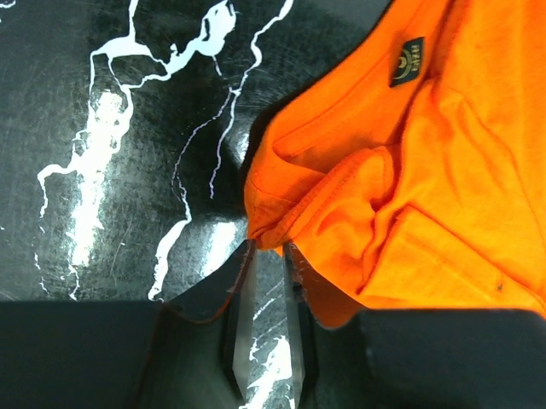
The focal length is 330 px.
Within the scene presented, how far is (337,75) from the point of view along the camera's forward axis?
144 millimetres

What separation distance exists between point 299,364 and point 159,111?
0.11 m

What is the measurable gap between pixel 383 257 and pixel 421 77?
8.8 centimetres

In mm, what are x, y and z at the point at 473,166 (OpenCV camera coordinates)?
(101, -21, 167)

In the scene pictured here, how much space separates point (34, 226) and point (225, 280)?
0.319 feet

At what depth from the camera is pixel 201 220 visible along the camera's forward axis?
158mm

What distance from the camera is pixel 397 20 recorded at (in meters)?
0.14

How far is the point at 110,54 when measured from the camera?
121mm

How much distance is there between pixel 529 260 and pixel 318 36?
0.19m

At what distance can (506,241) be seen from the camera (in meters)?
0.19

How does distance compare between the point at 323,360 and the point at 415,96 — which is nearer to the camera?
the point at 323,360

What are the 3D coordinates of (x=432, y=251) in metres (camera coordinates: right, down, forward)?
(0.085, 0.024, 0.178)

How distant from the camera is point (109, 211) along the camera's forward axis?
0.473 feet

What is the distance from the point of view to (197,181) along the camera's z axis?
0.15 meters

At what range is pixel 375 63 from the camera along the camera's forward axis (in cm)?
14.6

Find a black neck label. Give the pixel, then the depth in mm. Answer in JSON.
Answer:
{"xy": [408, 61], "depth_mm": 143}

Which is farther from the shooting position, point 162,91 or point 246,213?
point 246,213

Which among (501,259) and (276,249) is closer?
(276,249)
